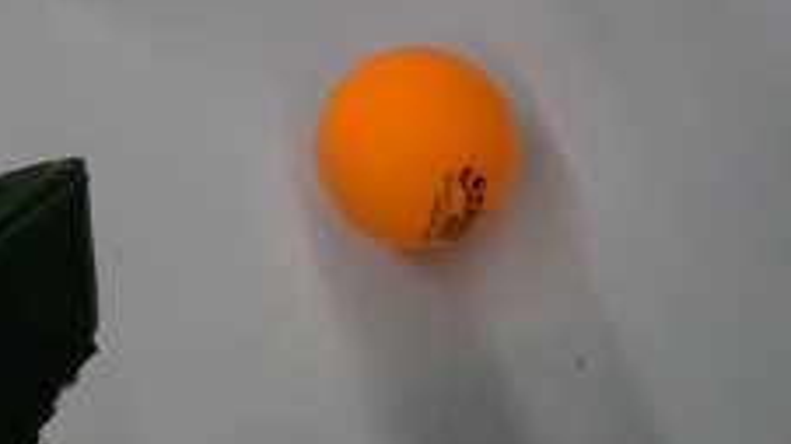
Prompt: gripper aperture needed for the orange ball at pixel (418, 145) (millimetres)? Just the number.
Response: 38

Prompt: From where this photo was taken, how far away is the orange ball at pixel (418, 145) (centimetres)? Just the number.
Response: 13.8

